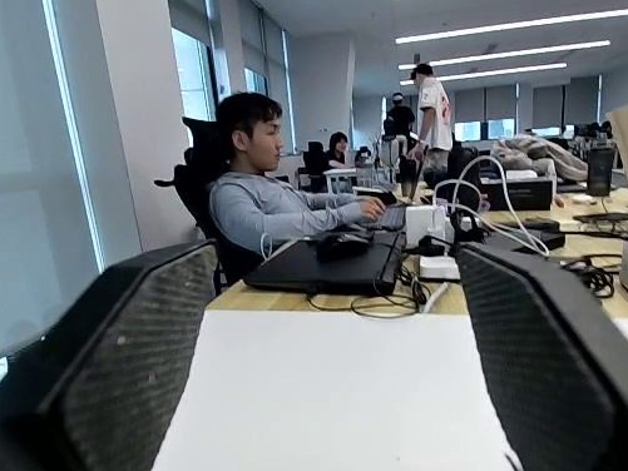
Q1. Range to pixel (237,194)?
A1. Maybe 1.083 m.

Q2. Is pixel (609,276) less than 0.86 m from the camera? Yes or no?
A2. Yes

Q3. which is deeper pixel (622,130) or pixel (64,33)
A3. I'd go with pixel (64,33).

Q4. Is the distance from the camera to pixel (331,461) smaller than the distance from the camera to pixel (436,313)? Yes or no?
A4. Yes

